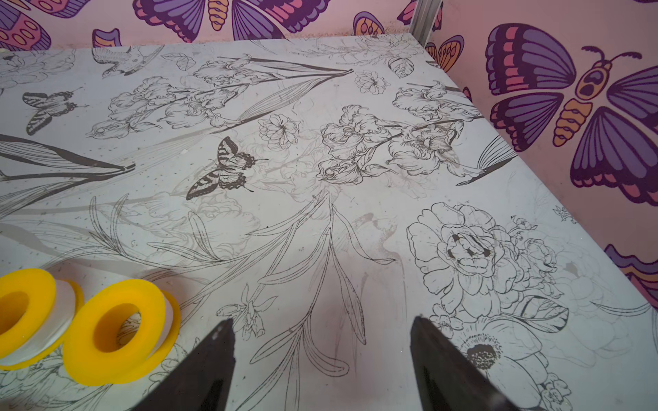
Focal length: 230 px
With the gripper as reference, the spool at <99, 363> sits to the left.
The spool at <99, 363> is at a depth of 141 millimeters.
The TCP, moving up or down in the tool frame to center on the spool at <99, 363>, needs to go 58 millimeters down.
